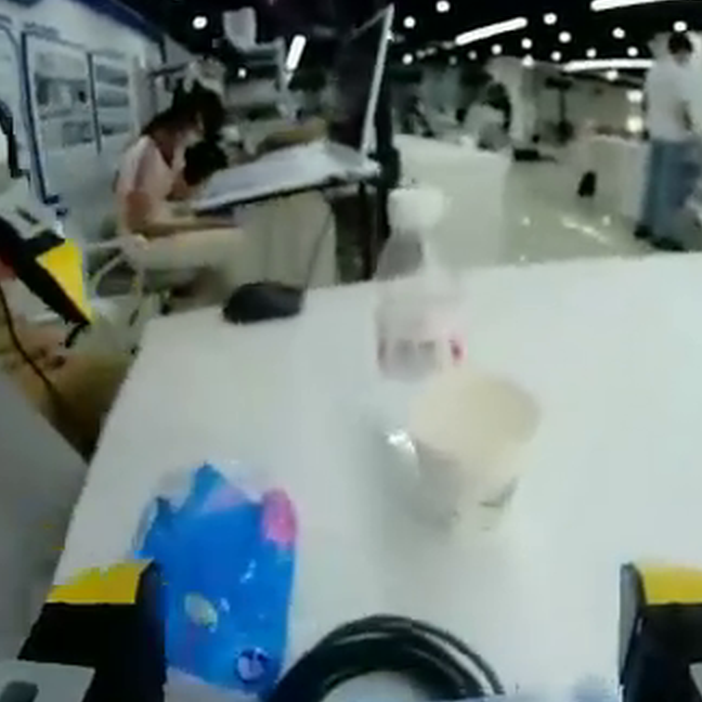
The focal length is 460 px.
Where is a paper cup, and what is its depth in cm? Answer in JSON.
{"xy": [475, 421], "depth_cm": 22.8}
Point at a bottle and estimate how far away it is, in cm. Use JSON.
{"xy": [417, 289], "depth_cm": 26.3}
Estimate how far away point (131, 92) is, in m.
3.23
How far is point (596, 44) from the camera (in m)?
3.90
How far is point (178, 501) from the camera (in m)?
0.27
